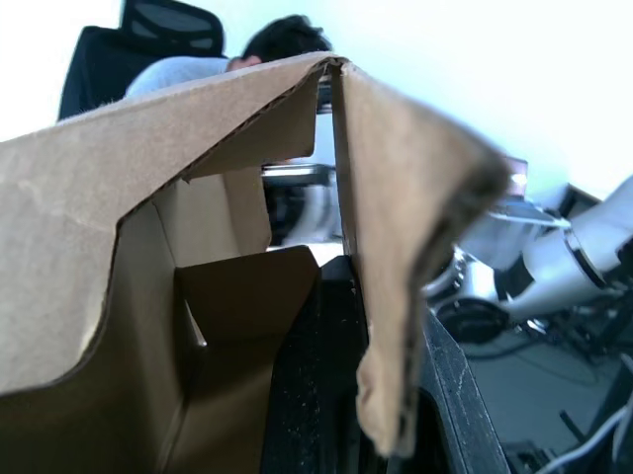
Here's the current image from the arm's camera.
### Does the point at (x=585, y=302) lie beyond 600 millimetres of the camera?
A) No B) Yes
A) No

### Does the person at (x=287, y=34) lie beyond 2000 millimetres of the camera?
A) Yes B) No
B) No

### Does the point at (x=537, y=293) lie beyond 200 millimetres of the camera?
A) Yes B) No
A) Yes

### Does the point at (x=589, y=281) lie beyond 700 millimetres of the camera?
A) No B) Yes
A) No

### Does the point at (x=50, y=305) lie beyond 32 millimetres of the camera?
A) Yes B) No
A) Yes

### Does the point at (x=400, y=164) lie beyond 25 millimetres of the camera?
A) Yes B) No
A) Yes

